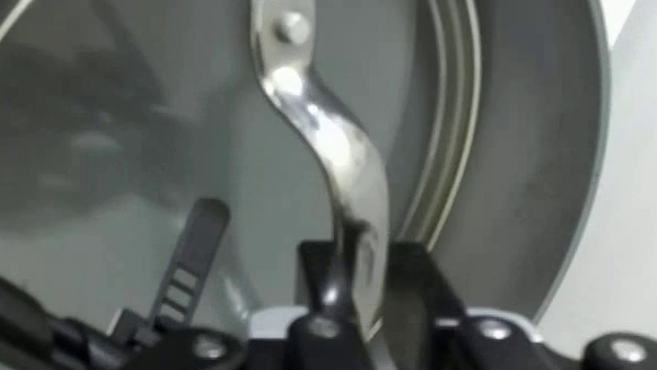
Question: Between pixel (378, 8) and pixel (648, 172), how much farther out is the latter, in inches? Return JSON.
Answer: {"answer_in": 4.7}

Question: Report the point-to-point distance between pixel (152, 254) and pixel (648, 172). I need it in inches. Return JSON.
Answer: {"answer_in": 8.3}

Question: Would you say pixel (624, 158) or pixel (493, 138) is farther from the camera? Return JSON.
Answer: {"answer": "pixel (624, 158)"}

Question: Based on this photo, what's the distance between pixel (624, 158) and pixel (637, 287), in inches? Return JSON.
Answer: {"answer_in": 2.1}

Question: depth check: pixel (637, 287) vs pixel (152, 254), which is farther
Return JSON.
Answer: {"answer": "pixel (637, 287)"}

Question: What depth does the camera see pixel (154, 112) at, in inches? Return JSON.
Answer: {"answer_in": 8.8}

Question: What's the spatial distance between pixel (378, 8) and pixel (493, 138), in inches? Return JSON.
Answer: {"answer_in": 2.4}

